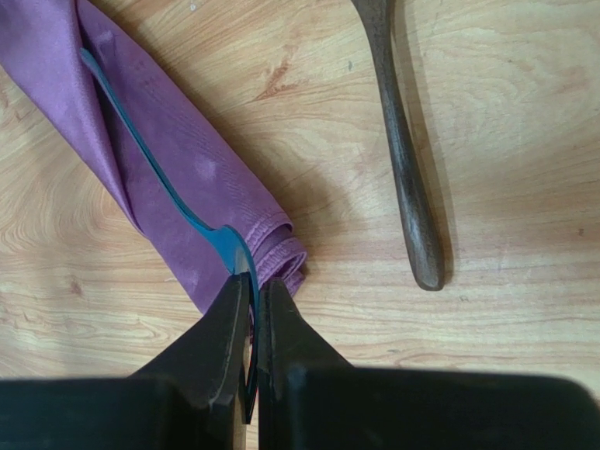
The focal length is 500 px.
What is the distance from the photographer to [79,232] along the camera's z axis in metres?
0.358

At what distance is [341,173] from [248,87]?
6.0cm

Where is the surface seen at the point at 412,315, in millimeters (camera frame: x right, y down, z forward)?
(45, 36, 206)

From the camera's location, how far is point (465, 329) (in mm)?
194

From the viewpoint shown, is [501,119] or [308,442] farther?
[501,119]

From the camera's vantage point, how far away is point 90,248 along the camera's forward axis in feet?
1.162

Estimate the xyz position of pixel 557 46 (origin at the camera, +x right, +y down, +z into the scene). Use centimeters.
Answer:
(7.5, -5.2, 15.3)

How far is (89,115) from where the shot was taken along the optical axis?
0.261 metres

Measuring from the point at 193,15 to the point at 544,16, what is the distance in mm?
152

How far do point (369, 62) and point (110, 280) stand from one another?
248mm

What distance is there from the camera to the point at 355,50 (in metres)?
0.191

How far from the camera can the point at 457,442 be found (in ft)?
0.105

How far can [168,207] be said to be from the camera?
0.826 feet

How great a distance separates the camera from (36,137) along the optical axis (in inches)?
14.23

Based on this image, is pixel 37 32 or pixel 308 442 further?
pixel 37 32

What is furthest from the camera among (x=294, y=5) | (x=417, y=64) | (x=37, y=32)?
(x=37, y=32)

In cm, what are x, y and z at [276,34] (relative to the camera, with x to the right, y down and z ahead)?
(-1.0, -8.0, 21.0)

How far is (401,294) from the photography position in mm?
206

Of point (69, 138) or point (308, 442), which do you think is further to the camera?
point (69, 138)

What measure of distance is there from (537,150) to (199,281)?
158 mm

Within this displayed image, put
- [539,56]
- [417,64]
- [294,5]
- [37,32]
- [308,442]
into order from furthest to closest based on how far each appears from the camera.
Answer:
[37,32] > [294,5] > [417,64] > [539,56] > [308,442]

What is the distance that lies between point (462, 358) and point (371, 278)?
0.046 meters

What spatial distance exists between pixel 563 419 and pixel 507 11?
0.154 m
